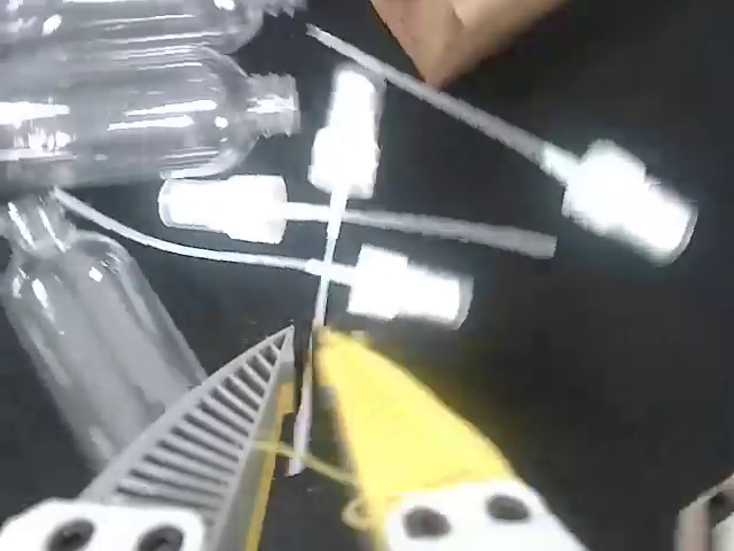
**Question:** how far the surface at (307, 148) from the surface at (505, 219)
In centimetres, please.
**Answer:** 8.2 cm

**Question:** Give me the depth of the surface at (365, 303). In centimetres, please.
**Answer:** 20.1 cm

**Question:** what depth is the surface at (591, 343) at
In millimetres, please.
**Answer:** 202 mm

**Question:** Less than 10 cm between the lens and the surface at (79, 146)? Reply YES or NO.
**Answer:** NO

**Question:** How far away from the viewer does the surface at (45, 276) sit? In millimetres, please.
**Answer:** 192 mm

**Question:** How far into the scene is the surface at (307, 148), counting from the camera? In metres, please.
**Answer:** 0.202 m

